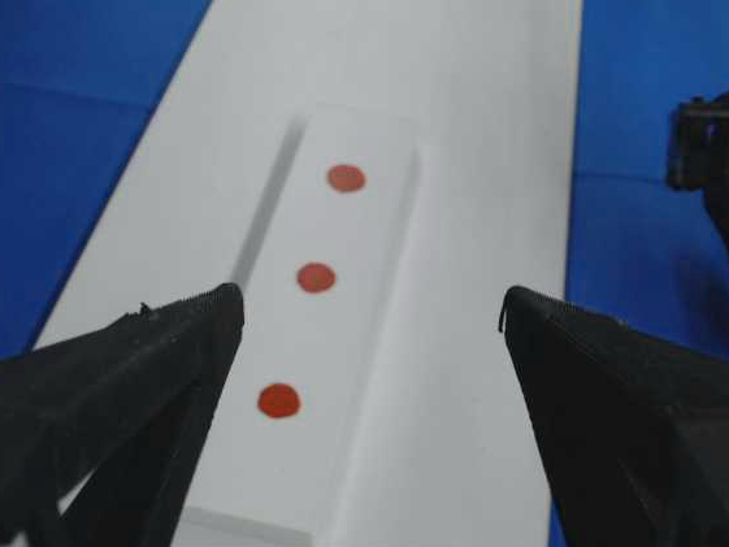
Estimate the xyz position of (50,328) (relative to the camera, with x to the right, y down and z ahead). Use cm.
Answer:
(-13.9, 2.4, 36.5)

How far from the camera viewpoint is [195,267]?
1.276ft

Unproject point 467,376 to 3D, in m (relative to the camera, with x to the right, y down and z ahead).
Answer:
(0.044, 0.044, 0.358)

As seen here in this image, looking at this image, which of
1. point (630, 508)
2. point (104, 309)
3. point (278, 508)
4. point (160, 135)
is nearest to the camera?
point (630, 508)

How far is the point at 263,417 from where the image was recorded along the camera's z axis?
320 millimetres

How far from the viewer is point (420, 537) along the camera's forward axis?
12.34 inches

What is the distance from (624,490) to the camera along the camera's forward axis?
127 millimetres

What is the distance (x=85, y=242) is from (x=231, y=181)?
7.8cm

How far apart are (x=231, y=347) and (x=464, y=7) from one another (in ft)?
1.376

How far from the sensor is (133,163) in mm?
429

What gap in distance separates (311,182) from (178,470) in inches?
10.84

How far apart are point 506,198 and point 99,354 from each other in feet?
1.084

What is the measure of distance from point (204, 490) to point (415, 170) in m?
0.201

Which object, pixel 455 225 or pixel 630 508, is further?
pixel 455 225

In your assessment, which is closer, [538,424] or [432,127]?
[538,424]

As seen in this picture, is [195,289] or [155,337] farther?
[195,289]

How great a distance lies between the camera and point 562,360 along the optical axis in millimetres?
127

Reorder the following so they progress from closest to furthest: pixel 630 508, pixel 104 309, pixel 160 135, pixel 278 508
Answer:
1. pixel 630 508
2. pixel 278 508
3. pixel 104 309
4. pixel 160 135

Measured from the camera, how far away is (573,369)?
121 mm

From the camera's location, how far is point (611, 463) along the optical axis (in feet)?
0.428

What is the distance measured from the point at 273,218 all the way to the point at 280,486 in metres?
0.132

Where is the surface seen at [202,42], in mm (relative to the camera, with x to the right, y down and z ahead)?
(-97, -138, 493)

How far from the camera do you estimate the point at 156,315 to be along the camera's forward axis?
13.9 centimetres
